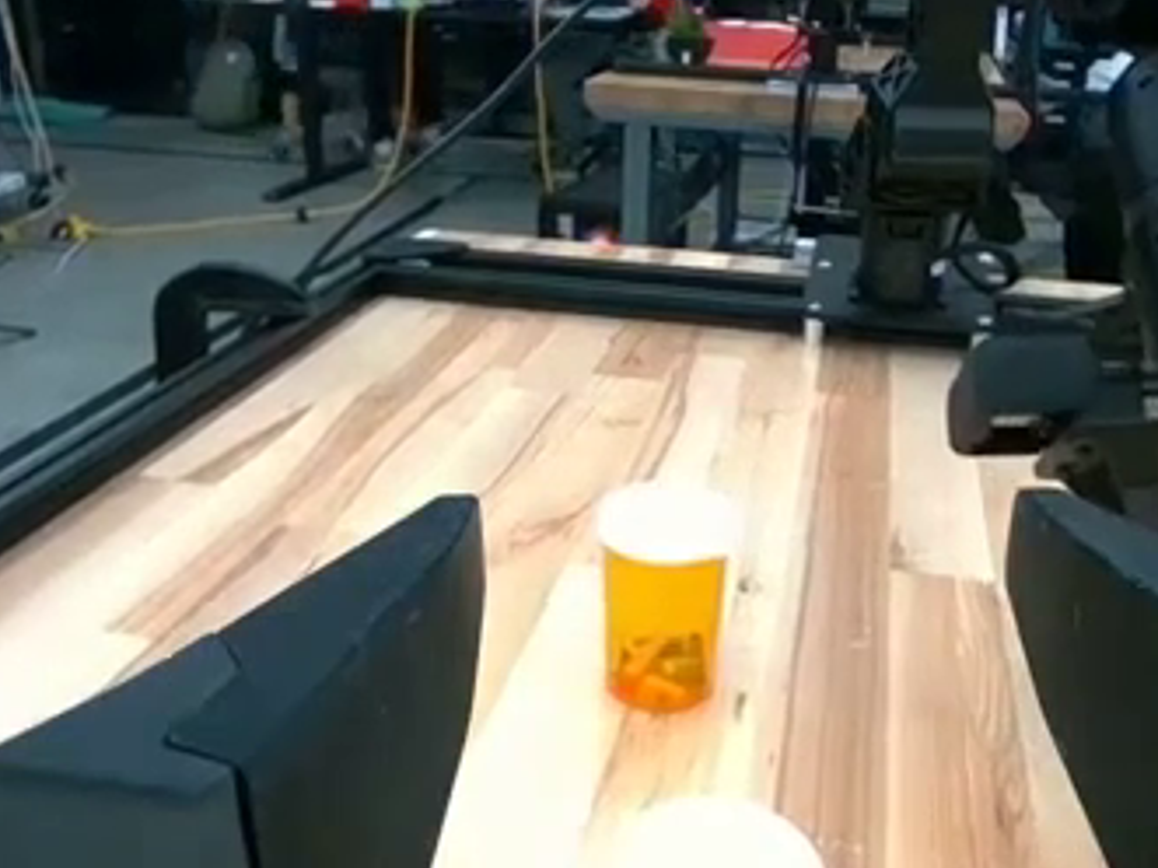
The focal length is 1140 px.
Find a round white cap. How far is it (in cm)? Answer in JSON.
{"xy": [659, 523], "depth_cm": 37.7}
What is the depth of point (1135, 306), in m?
0.373
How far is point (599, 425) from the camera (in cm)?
61.5
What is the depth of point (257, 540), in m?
0.480
